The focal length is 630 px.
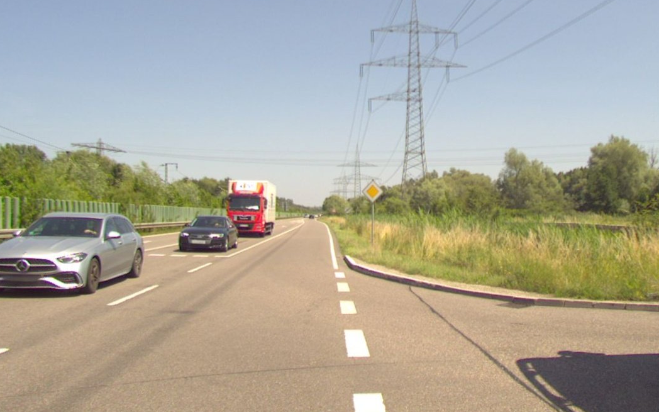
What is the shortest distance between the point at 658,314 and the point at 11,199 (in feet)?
98.5

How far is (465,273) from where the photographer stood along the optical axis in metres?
14.7

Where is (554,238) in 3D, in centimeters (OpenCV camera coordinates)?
(601, 85, 1626)

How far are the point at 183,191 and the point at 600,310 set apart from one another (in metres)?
67.4

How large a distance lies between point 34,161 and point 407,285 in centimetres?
2620

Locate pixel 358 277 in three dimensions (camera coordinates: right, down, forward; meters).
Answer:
(0.80, 1.82, 16.44)

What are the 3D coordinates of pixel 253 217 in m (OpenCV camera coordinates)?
(-4.67, 0.67, 39.78)

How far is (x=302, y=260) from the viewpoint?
2272cm

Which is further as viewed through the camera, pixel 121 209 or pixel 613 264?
pixel 121 209

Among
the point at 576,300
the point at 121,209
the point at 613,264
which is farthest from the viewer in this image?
the point at 121,209

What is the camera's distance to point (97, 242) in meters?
12.8

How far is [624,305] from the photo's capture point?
9.53 meters

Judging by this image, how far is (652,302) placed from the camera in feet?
32.9

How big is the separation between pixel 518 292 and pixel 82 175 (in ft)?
117

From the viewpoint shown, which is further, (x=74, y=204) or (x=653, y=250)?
(x=74, y=204)

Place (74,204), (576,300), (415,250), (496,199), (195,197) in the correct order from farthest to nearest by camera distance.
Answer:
(195,197)
(496,199)
(74,204)
(415,250)
(576,300)

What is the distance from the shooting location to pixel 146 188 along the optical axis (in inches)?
2153

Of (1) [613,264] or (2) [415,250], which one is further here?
(2) [415,250]

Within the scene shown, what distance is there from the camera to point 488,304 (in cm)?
1099

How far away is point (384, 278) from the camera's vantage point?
50.2 ft

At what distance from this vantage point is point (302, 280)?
15205 millimetres

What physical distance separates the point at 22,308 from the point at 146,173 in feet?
174

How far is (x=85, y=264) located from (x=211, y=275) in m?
4.69
